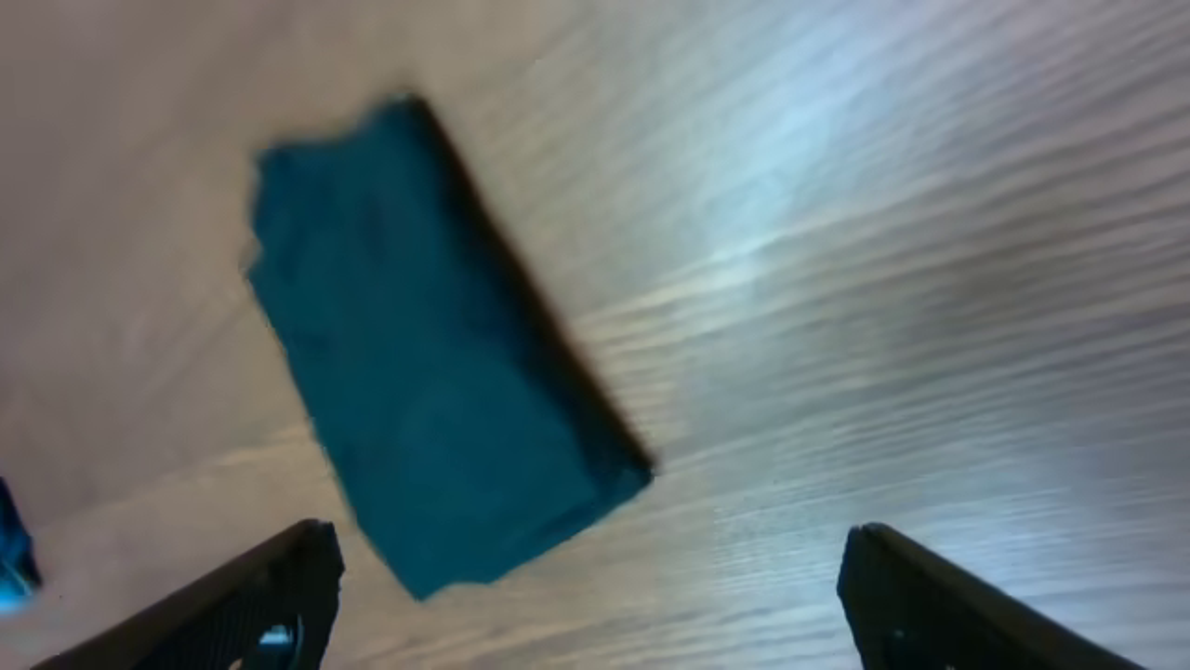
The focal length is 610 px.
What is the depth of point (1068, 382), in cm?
21.1
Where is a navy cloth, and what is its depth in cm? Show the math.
Location: (480, 447)
Edges: (287, 145), (540, 551)
Apparent size = √((540 - 287)² + (551 - 145)²) = 478 px
Actual size ≈ 24.9 cm
Distance from the camera = focal length · actual size / apparent size = 610 · 24.9 / 478 = 31.8 cm
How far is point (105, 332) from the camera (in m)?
0.475
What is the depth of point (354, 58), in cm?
30.5
